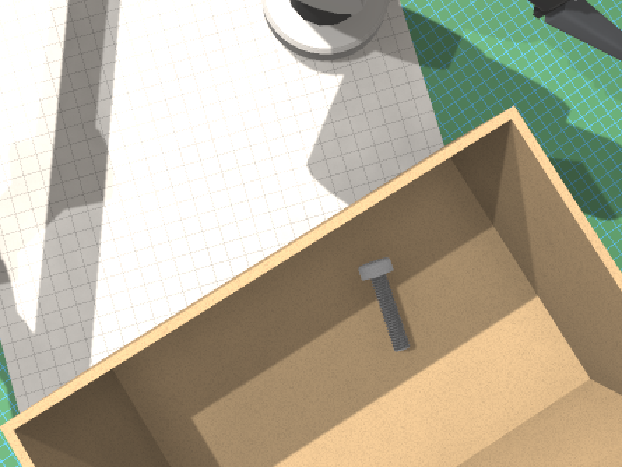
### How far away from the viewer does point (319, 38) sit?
0.646m

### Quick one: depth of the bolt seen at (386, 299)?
0.659m

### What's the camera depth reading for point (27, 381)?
0.683m

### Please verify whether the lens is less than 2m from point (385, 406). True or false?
True

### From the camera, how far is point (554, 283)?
0.602m

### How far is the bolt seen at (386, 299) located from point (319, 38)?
0.243m

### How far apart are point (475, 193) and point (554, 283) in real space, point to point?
0.113m

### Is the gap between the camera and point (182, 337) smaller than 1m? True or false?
True

